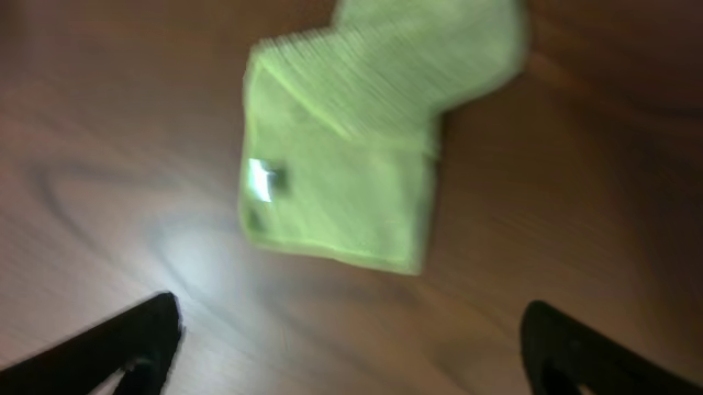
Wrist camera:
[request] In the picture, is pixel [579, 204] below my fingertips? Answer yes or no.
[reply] no
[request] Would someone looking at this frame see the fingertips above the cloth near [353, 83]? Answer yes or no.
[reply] no
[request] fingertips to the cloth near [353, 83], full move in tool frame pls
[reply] right: 0.2 cm, up: 3.8 cm, forward: 19.7 cm
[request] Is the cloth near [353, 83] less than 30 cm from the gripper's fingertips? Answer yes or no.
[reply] yes
